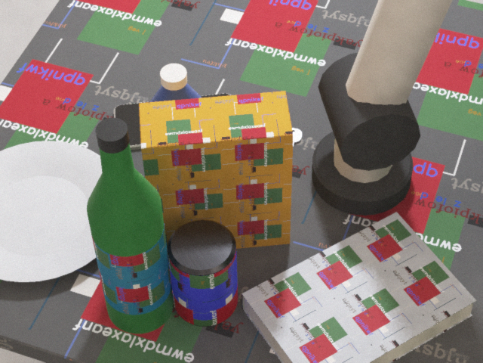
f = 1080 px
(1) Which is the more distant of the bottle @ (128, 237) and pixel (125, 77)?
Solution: pixel (125, 77)
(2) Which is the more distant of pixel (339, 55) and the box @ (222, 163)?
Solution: pixel (339, 55)
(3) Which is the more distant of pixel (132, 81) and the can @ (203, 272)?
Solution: pixel (132, 81)
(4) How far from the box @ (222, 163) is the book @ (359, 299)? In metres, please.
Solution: 0.22 m
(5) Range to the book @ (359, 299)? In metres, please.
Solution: 1.20 m
